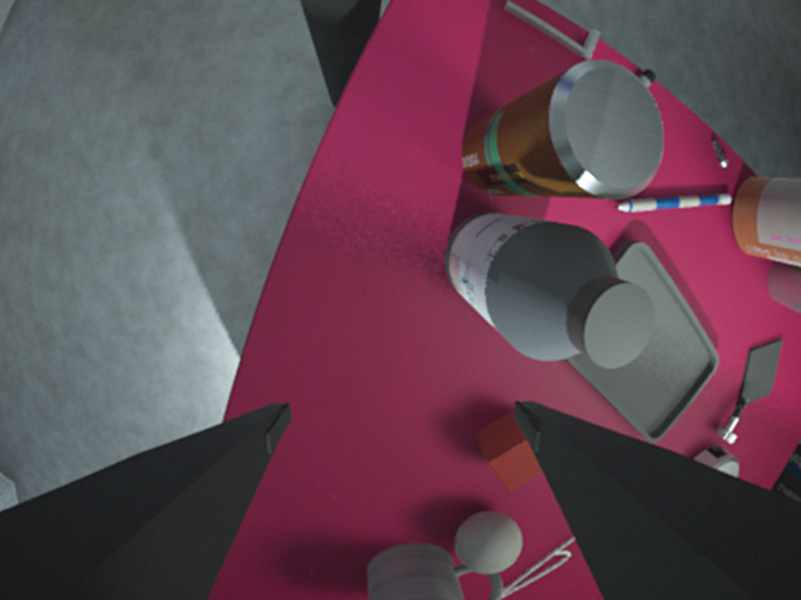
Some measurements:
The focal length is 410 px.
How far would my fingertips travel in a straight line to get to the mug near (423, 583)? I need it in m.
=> About 0.250 m
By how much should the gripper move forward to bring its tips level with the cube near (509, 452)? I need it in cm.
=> About 12.6 cm
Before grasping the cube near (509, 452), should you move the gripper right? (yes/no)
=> Yes
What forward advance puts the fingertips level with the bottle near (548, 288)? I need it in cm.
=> About 2.1 cm
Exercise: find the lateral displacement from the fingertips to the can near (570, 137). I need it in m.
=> Right by 0.056 m
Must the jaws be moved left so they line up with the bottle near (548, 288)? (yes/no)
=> No
